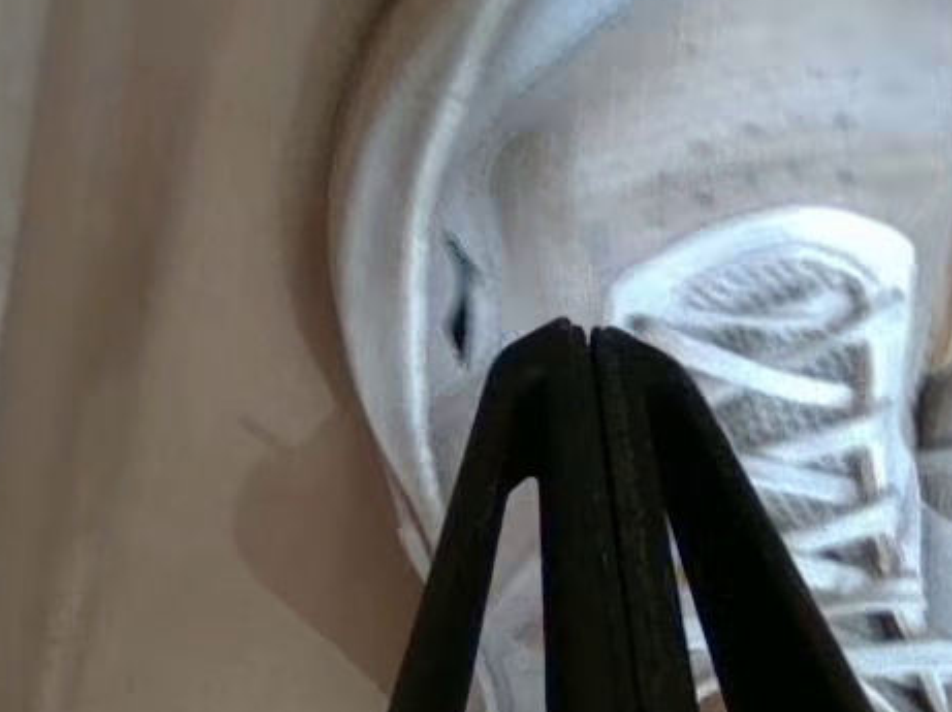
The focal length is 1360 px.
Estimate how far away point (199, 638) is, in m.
0.34
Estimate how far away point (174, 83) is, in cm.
24.3
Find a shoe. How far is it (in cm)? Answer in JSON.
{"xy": [665, 120], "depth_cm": 17.4}
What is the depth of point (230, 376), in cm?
29.4
